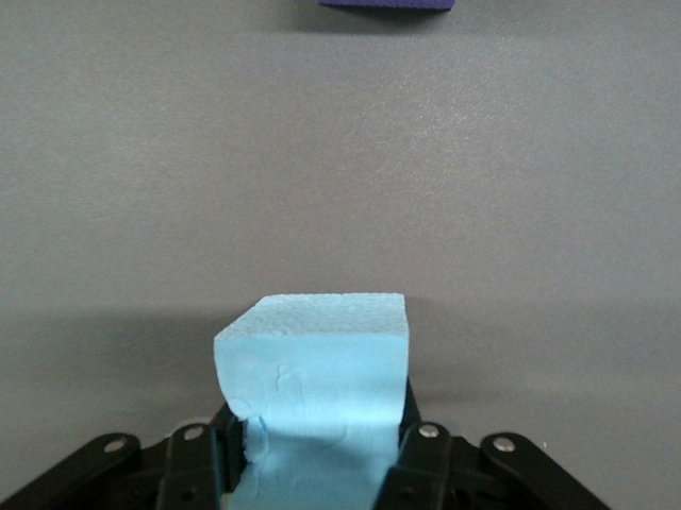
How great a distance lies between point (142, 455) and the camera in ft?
0.379

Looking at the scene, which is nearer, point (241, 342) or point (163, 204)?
point (241, 342)

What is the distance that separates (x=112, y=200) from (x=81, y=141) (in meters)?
0.030

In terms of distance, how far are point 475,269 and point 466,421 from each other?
0.073 meters

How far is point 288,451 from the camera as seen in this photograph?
0.425 feet

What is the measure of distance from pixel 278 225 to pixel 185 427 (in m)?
0.095

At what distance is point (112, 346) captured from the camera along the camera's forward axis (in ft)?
0.622

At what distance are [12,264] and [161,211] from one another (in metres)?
0.073

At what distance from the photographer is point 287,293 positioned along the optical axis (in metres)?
0.190

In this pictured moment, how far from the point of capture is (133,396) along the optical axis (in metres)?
0.191

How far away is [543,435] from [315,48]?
0.693 feet

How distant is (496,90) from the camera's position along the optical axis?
18.8 centimetres

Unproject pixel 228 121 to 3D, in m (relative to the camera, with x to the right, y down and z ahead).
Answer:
(-0.052, -0.061, 0.186)

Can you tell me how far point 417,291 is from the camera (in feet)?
0.629

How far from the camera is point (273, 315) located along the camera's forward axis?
15.2 centimetres

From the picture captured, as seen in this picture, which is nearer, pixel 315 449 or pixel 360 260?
pixel 315 449

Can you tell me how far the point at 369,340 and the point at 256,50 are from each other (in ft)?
0.464

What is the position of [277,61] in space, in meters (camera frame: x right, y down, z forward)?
(-0.030, -0.089, 0.185)

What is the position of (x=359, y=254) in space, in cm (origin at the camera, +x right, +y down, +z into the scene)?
(0.7, -0.1, 19.0)

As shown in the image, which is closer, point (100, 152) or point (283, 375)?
point (283, 375)

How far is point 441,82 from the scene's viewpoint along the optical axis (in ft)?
0.615
